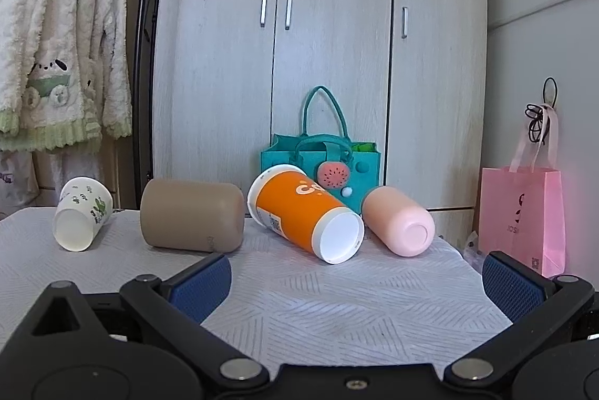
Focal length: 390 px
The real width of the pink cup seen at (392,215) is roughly 2.3 inches.
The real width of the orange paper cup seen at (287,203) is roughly 2.6 inches.
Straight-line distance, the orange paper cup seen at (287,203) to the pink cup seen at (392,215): 4.6 inches.
